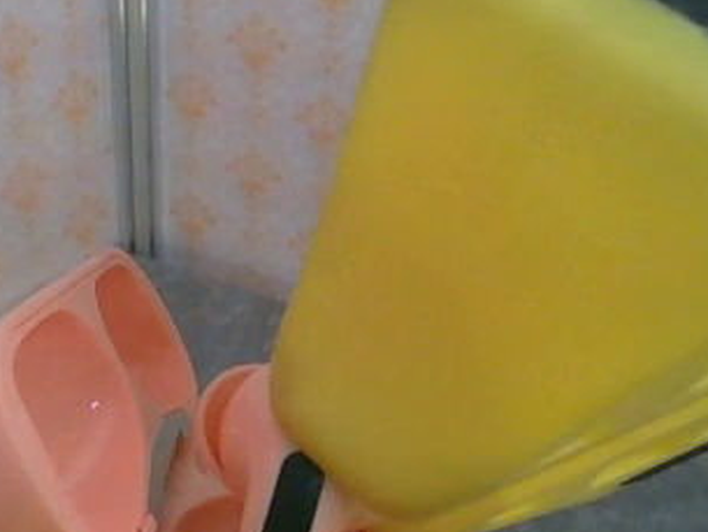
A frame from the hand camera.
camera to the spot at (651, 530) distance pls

About 0.609m.

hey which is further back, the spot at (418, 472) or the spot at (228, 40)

My answer is the spot at (228, 40).

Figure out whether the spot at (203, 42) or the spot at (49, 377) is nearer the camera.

The spot at (49, 377) is the nearer one.

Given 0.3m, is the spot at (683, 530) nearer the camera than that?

no

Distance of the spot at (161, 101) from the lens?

Depth: 0.865m.

